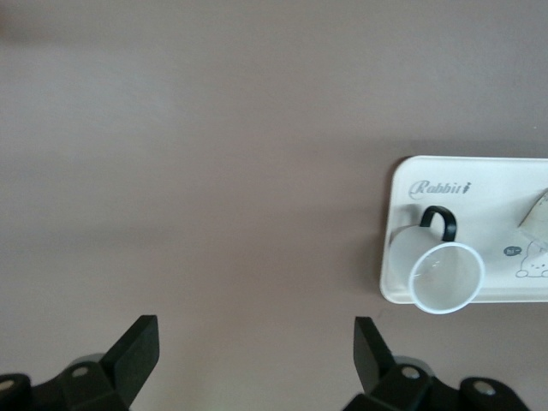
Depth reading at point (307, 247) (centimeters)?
approximately 47.6 cm
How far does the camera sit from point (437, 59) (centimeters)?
approximately 41.8 cm
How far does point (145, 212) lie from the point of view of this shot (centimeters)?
approximately 44.8 cm
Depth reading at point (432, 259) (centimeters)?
approximately 48.7 cm
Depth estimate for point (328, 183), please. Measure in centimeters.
approximately 45.3 cm
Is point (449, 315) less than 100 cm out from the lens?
yep
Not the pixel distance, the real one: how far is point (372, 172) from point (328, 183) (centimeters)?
approximately 6.2 cm
